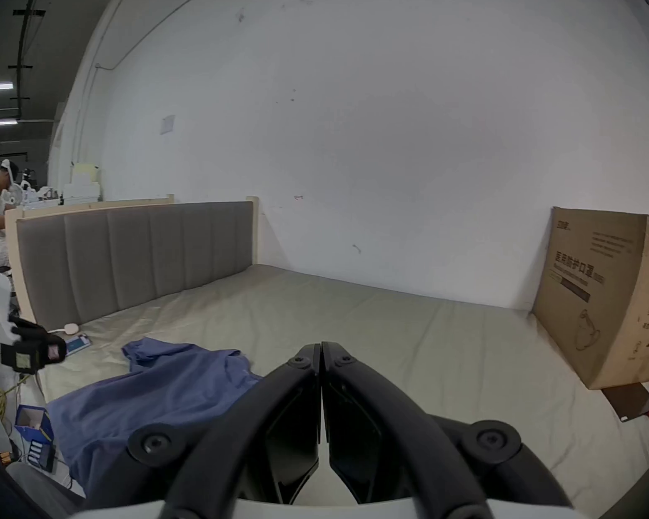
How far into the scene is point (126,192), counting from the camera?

That's 167.0 centimeters.

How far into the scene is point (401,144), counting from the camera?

That's 93.1 centimeters.

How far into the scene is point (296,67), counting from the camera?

That's 99.6 centimeters.

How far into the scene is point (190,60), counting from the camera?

That's 118.5 centimeters.

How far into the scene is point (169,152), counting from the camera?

That's 141.3 centimeters.

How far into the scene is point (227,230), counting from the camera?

That's 102.5 centimeters.

